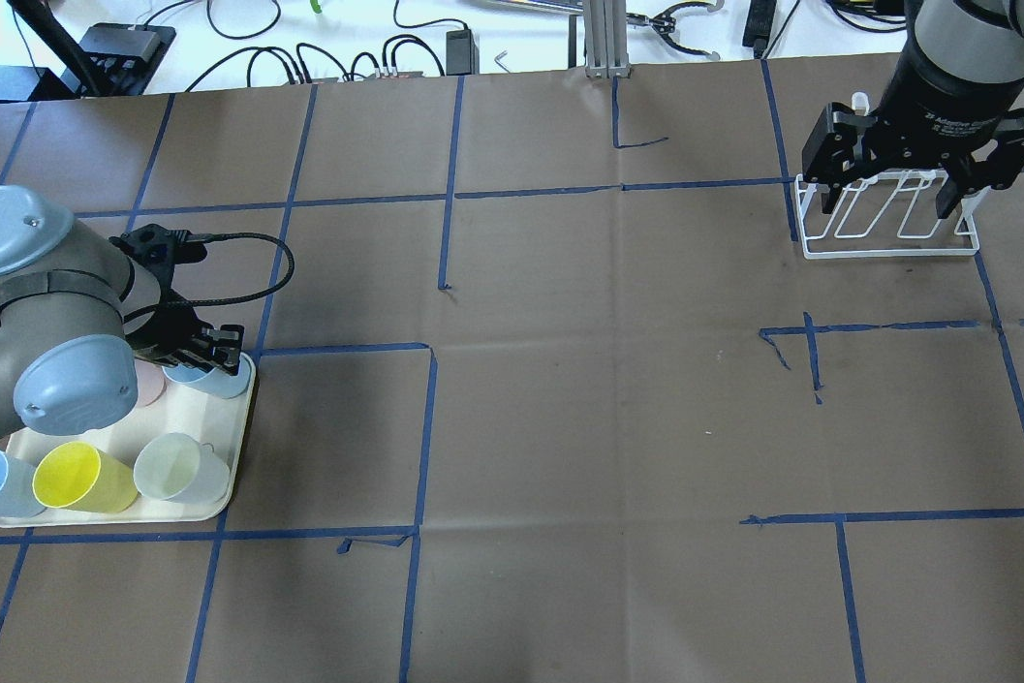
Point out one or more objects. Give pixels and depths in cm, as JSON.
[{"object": "aluminium frame post", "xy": [605, 54], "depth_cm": 102.9}, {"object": "yellow plastic cup", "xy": [72, 474], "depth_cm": 80.2}, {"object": "white wire cup rack", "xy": [888, 215], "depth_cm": 93.7}]
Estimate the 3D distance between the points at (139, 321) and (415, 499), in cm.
34.2
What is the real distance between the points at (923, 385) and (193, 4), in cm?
146.9
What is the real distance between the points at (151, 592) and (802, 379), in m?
0.809
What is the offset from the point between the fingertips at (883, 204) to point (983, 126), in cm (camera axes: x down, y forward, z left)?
-1.9, -14.0, -0.5
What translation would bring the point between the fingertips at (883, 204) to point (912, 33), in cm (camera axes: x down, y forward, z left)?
-6.9, -15.6, 4.7
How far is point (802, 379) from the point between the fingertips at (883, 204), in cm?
32.8
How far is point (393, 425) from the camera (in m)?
0.855
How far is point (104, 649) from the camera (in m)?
0.764
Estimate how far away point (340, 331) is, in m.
0.911
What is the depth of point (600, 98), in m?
1.049
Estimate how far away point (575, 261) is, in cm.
93.9
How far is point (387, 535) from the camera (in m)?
0.796
